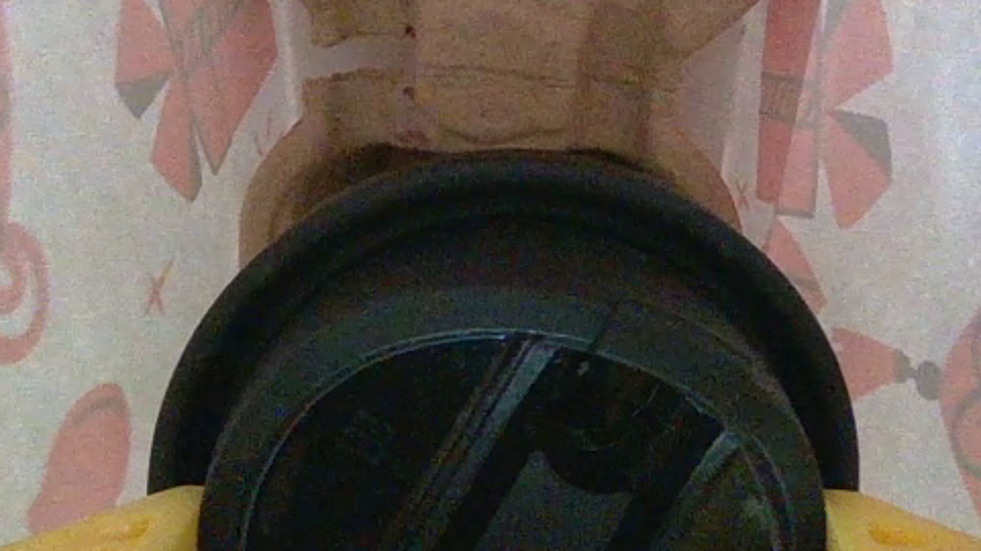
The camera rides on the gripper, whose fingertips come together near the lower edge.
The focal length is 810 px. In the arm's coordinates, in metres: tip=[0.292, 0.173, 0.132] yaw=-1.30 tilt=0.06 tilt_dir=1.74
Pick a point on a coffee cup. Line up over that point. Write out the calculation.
Coffee cup: pixel (506, 435)
Where the gripper would land: (508, 537)
Error right in the picture ≈ 0.000 m
Error up in the picture ≈ 0.020 m
Picture right, in the arm's axes = (cos(yaw), sin(yaw)) = (cos(-1.30), sin(-1.30)) = (0.267, -0.964)
Picture up, in the arm's axes = (-sin(yaw), cos(yaw)) = (0.964, 0.267)
Move = error right × picture right + error up × picture up = 0.000 × (0.267, -0.964) + 0.020 × (0.964, 0.267) = (0.019, 0.005) m
New position = tip + move = (0.292, 0.173) + (0.019, 0.005) = (0.311, 0.178) m
Length of the move = √(0.019² + 0.005²) = 0.01965 m
Lined up already (within 0.02 m)? 0.01965 < 0.02, so yes
